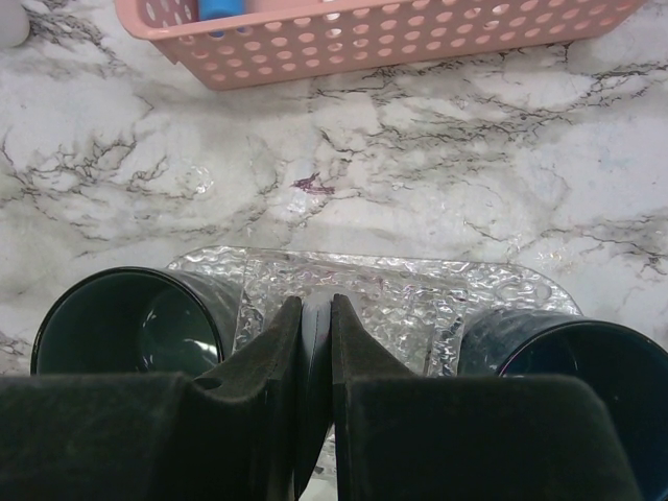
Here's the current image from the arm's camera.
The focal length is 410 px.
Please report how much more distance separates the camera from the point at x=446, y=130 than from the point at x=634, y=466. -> 3.2 inches
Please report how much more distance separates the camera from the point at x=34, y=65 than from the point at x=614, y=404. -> 2.8 inches
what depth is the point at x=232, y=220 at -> 10.8 inches
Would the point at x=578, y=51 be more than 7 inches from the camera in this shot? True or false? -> true
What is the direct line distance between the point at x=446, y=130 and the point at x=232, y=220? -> 6.1 inches
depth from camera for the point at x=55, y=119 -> 11.1 inches
